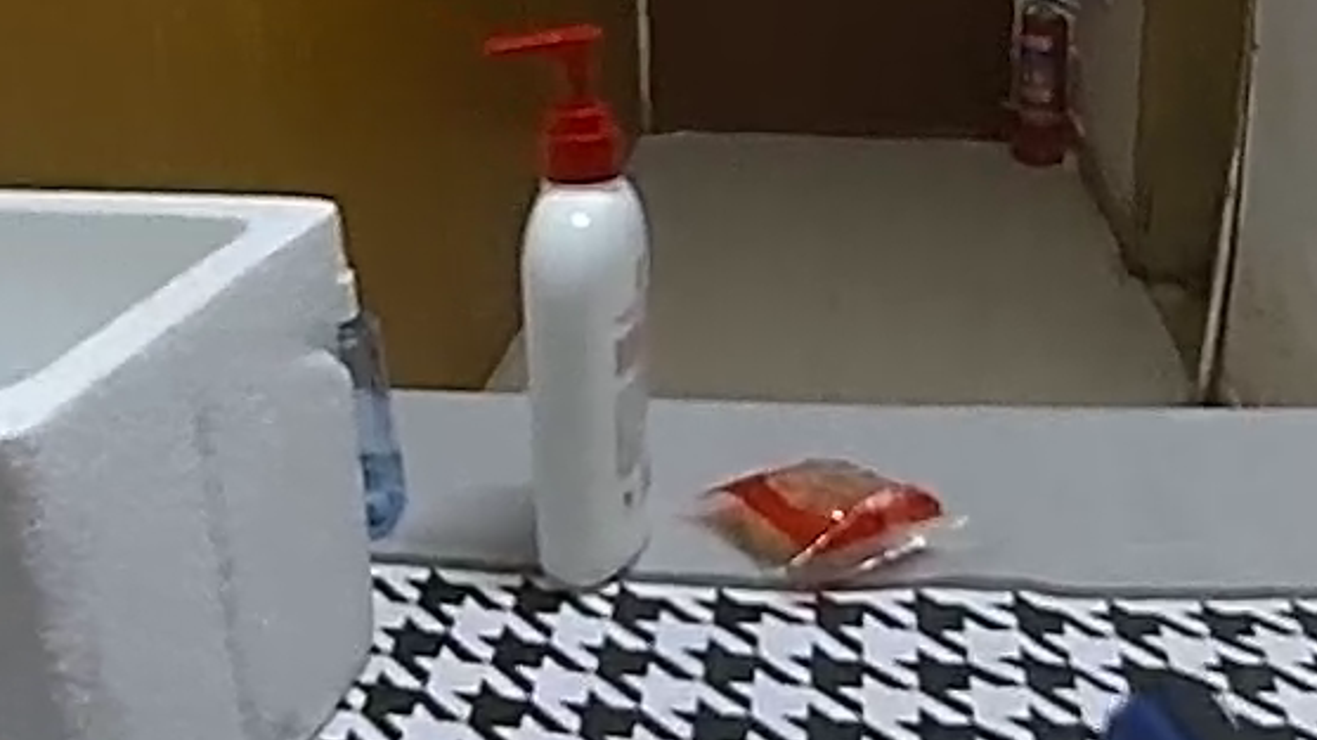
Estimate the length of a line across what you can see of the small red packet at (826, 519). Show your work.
Actual size ≈ 7.7 cm
Edges: (736, 541), (934, 494)
Size in pixels = √((934 − 736)² + (541 − 494)²) = 204 px
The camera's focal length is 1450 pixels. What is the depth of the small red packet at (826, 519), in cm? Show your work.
Distance = focal length × actual size / size in pixels = 1450 × 7.7 / 204 = 54.7 cm
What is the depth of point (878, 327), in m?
2.716
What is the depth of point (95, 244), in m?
0.460
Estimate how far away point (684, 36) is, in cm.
403.4
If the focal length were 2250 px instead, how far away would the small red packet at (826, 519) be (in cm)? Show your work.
Distance = focal length × actual size / size in pixels = 2250 × 7.7 / 204 = 84.9 cm
